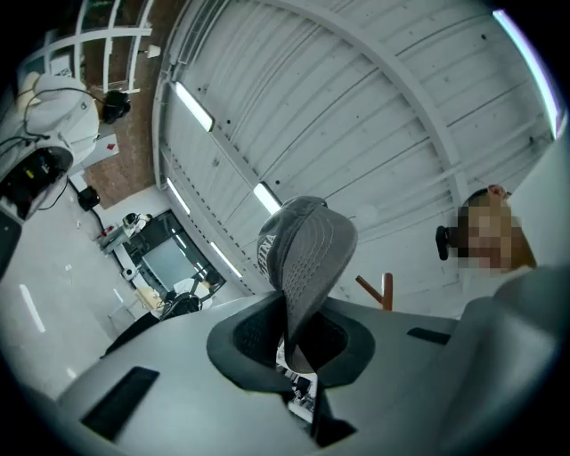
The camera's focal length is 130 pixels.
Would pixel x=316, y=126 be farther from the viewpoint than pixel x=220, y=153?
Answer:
no
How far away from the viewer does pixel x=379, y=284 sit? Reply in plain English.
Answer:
From the viewpoint of this photo, pixel x=379, y=284 is 1.7 metres away.
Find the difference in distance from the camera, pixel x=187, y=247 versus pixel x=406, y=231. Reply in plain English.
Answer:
The distance from the camera to pixel x=187, y=247 minus the distance to pixel x=406, y=231 comes out to 3.1 metres.
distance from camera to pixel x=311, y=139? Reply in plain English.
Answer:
Seen from the camera, pixel x=311, y=139 lies at a depth of 1.2 metres.
